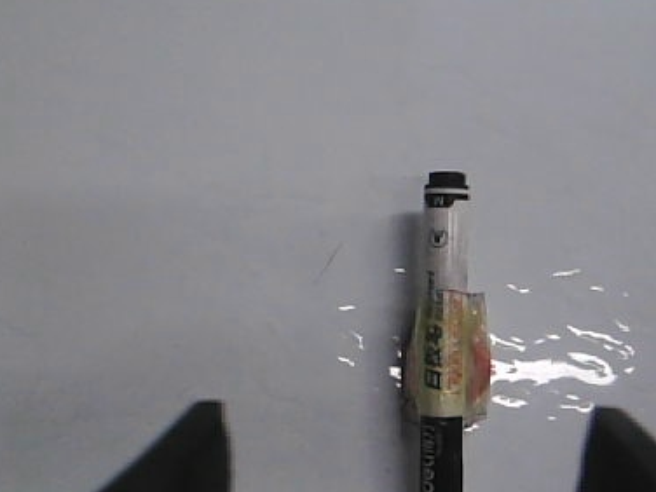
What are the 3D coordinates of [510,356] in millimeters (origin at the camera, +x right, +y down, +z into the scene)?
(65, 40, 304)

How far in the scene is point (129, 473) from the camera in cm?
9.2

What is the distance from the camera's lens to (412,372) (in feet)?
0.937

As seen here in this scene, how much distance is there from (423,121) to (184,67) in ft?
0.280

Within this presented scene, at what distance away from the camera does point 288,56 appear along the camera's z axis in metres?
0.305

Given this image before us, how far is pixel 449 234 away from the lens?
280 mm

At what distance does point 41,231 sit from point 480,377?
0.508 ft

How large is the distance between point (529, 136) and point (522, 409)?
98 mm

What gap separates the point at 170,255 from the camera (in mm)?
300

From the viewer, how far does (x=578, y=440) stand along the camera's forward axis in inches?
11.95

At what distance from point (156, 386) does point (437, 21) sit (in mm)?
161

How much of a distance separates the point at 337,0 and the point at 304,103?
39 mm

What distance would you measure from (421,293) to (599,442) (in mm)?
201

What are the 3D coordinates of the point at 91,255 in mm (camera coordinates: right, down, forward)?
(-79, 3, 299)

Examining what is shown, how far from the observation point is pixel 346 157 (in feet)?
0.999

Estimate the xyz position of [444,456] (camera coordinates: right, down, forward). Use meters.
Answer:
(0.037, 0.068, 0.278)

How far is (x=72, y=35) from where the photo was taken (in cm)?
30.1

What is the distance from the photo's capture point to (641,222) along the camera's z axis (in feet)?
1.012
